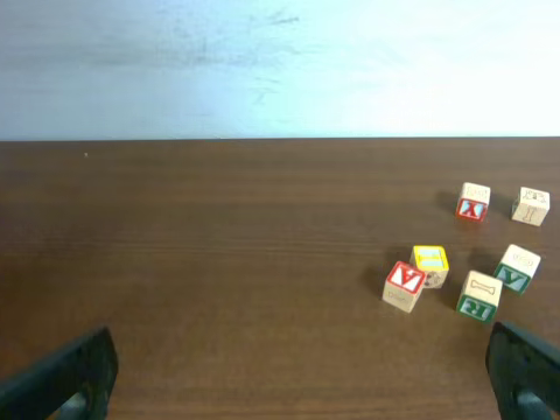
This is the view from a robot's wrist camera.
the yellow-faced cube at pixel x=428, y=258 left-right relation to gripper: right
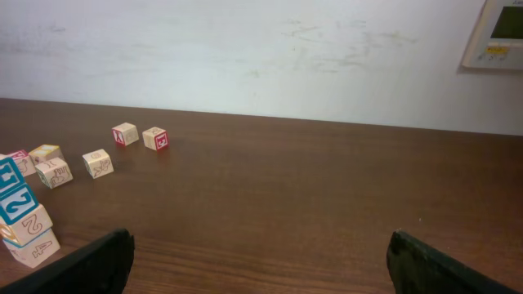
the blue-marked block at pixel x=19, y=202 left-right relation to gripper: left
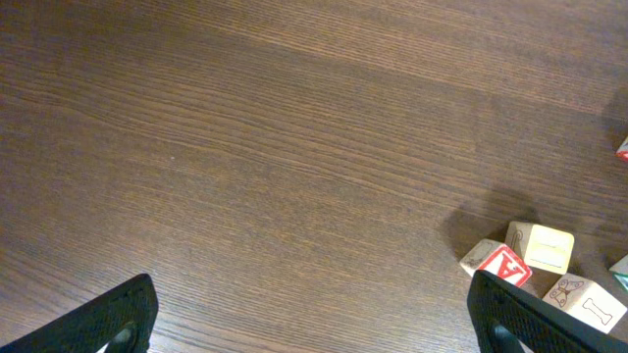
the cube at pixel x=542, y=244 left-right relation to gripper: right
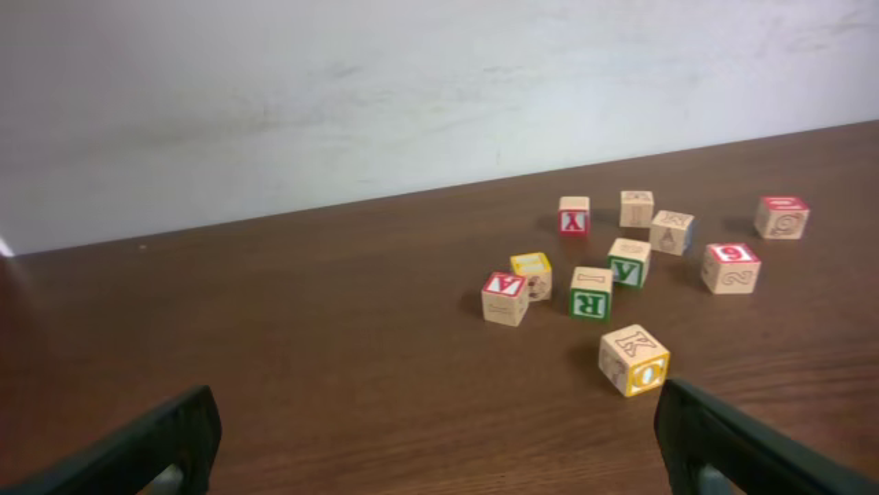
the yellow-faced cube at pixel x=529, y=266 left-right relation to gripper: right
